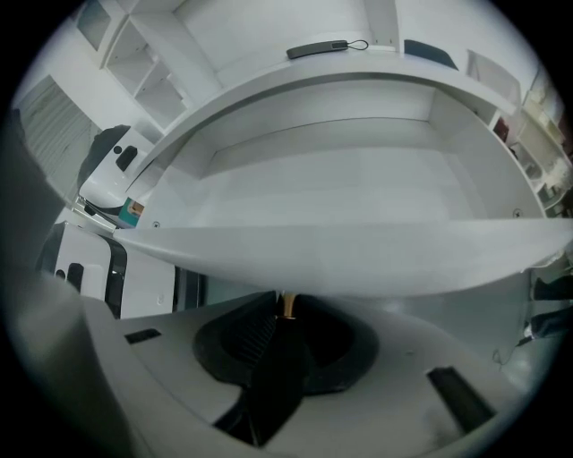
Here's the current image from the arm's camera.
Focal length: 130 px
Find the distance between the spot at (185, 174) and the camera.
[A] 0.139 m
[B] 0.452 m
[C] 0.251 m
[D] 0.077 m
C
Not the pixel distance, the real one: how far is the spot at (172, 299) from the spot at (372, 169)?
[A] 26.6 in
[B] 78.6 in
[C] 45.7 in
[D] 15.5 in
C
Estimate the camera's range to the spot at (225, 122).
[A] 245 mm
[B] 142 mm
A
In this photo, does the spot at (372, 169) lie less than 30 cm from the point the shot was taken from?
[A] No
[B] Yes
B
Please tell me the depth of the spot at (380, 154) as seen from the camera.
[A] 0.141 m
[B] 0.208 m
A
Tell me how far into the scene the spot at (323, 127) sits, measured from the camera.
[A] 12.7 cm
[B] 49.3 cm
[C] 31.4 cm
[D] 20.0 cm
D
